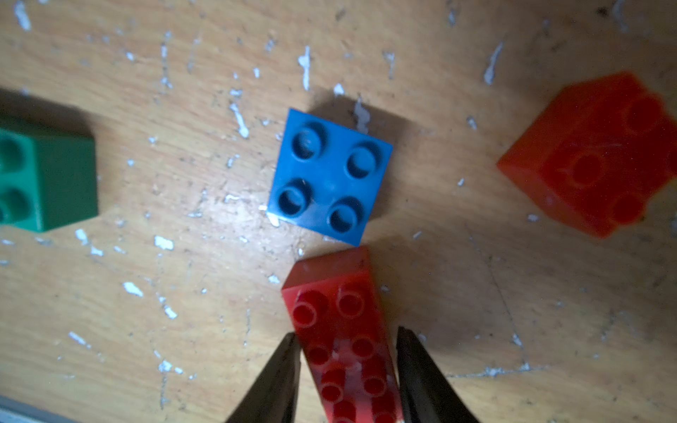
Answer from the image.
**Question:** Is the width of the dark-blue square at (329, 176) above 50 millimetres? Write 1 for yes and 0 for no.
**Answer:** 0

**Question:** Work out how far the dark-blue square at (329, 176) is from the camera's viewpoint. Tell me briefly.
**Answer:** The depth is 73 millimetres.

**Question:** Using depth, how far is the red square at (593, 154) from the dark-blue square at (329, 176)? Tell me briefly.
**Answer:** approx 71 millimetres

